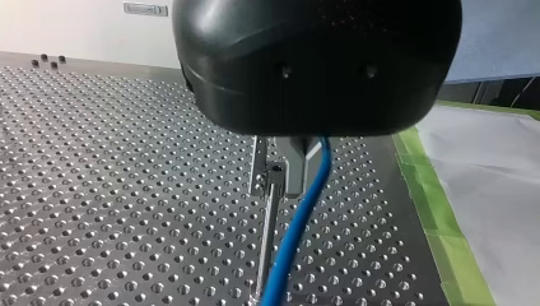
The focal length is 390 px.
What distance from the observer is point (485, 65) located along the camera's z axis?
69.8 centimetres

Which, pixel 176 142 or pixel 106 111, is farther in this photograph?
pixel 106 111

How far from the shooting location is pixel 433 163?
0.50 m

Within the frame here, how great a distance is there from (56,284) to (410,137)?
1.512ft

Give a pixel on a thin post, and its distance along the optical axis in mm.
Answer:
(268, 216), 254 mm

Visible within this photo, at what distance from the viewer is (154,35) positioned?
1.09 m

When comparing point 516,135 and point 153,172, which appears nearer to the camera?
point 153,172

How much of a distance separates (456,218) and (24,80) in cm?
61.2

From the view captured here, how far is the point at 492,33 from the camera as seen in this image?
0.77 meters

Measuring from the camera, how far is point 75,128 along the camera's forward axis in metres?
0.48

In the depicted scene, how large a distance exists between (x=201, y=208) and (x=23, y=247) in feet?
0.49

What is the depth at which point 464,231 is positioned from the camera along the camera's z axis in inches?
15.61

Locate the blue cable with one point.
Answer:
(298, 223)

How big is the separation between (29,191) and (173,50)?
32.22 inches

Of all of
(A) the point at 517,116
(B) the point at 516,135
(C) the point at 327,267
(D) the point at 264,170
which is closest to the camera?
(D) the point at 264,170

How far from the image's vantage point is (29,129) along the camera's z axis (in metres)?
0.47

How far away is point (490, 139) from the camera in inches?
23.08

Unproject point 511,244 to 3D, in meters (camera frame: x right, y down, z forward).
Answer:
(0.239, 0.080, 0.392)

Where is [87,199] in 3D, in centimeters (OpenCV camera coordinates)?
(-18.0, 3.3, 37.4)
